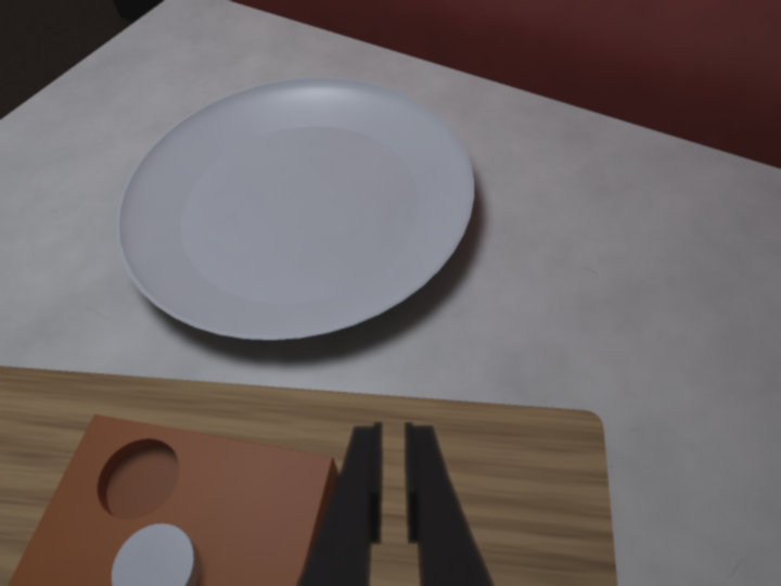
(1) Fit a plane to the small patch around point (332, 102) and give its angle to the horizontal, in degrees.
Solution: 26 degrees.
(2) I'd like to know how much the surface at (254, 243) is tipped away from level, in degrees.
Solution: 0 degrees.
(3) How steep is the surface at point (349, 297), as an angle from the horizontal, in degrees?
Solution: 22 degrees.
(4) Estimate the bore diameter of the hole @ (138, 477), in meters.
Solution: 0.05 metres.
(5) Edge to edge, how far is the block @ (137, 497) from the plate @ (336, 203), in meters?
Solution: 0.06 metres.
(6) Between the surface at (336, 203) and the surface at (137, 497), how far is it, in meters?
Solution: 0.25 metres.
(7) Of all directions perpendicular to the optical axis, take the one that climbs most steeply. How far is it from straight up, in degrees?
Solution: 55 degrees.
